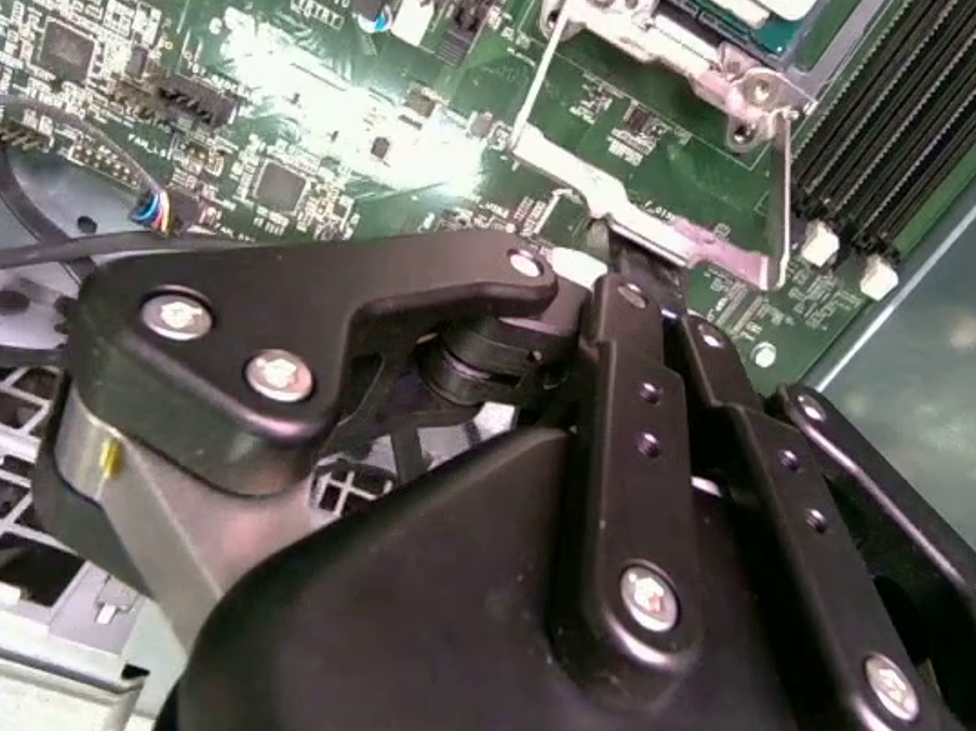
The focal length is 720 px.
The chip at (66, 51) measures 0.5 inches across.
